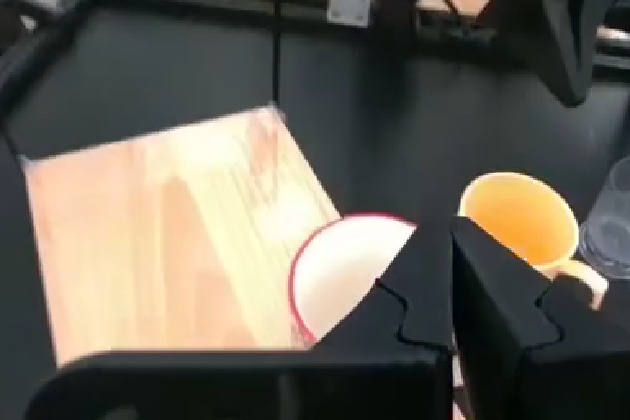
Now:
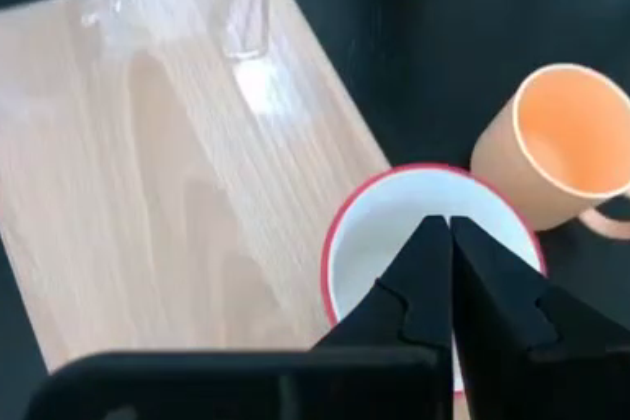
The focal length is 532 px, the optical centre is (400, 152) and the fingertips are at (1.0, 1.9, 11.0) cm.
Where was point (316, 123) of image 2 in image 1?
[305, 226]
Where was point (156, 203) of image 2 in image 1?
[172, 285]
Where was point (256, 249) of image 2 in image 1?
[249, 321]
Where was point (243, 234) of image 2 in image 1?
[240, 309]
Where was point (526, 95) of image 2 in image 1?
[473, 195]
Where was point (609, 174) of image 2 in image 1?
[551, 255]
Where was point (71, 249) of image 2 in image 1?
[100, 318]
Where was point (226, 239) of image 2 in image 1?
[226, 313]
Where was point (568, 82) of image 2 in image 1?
[509, 185]
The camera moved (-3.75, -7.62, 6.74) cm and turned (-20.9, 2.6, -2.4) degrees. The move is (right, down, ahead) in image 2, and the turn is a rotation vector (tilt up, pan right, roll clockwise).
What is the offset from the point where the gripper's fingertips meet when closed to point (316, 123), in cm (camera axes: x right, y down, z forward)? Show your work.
Same point in image 1: (305, 226)
Lens distortion: small
With the camera's turn undone = (305, 226) rotated by (20.9, -2.6, 2.4) degrees = (279, 24)
Shift in y = 24 - 123 = -99 px
Pixels from centre = 24 - 152 = -128 px
Depth = (focal length * move down - pixels from centre * move ahead) / shift = (532 * (-7.62) - (-128) * 6.74) / (-99) = (-4053.84 - (-862.72)) / (-99) = -3191.12 / (-99) = 32.2 cm
Right of the camera = (x - centre x) * depth / focal length = (316 - 400) * 32.2 / 532 = -5.1 cm
Down from the camera = (y - centre y) * depth / focal length = (123 - 152) * 32.2 / 532 = -1.8 cm
Offset = (right, down, depth) - fingertips = (-5.1, -1.8, 32.2) - (1.0, 1.9, 11.0) = (-6.1, -3.7, 21.2) cm
Would closing now pinch that exact spot? no
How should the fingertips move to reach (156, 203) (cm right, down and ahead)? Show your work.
Same point in image 1: (172, 285)
Lens distortion: small
With the camera's turn undone = (172, 285) rotated by (20.9, -2.6, 2.4) degrees = (146, 78)
Shift in y = 78 - 203 = -125 px
Pixels from centre = 78 - 152 = -74 px
Depth = (focal length * move down - pixels from centre * move ahead) / shift = (532 * (-7.62) - (-74) * 6.74) / (-125) = (-4053.84 - (-498.76)) / (-125) = -3555.08 / (-125) = 28.4 cm
Right of the camera = (x - centre x) * depth / focal length = (156 - 400) * 28.4 / 532 = -13.0 cm
Down from the camera = (y - centre y) * depth / focal length = (203 - 152) * 28.4 / 532 = 2.7 cm
Offset = (right, down, depth) - fingertips = (-13.0, 2.7, 28.4) - (1.0, 1.9, 11.0) = (-14.0, 0.8, 17.4) cm
Would closing now pinch that exact spot? no
